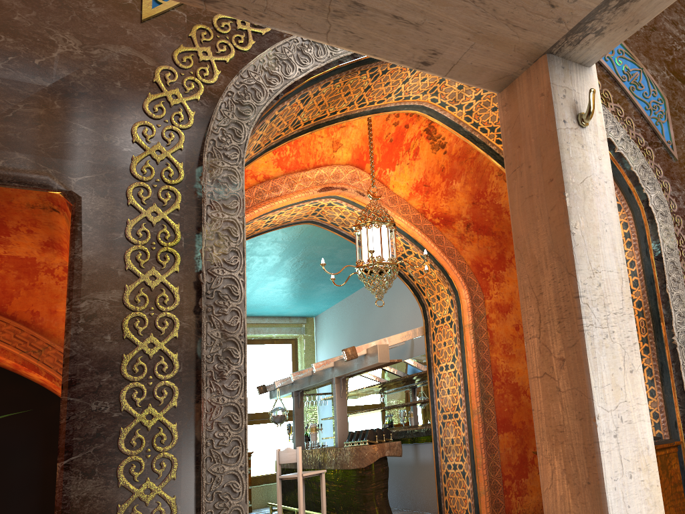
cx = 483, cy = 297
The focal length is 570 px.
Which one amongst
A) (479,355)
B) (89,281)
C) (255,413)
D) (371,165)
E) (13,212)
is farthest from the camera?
(255,413)

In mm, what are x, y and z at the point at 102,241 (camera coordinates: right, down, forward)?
(-1858, -275, 2799)

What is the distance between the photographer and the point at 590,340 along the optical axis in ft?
5.01

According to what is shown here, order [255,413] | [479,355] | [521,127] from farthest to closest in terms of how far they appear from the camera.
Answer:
[255,413] > [479,355] > [521,127]

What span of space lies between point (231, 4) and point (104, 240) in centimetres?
194

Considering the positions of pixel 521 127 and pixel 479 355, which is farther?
pixel 479 355

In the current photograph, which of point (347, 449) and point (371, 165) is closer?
point (371, 165)

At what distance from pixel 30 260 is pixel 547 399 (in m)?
5.67

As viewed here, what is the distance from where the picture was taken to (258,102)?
330cm

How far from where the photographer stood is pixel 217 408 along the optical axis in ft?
9.29

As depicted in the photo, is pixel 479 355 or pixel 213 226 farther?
pixel 479 355

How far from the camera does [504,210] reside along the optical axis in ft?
28.2

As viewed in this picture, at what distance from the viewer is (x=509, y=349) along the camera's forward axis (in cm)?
814

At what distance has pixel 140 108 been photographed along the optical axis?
3.04 m

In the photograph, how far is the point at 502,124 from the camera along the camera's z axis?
73.3 inches

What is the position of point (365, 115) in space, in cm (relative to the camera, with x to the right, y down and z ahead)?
(-106, -164, 514)

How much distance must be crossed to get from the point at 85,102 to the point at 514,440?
6.27 m

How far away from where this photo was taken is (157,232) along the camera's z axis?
9.67 ft

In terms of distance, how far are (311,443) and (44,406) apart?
478 centimetres

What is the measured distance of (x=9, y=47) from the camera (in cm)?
276

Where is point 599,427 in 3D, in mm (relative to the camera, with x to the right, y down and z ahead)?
(314, 337, 1476)

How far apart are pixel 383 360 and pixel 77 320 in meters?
5.34

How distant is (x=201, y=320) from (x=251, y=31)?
5.96 feet
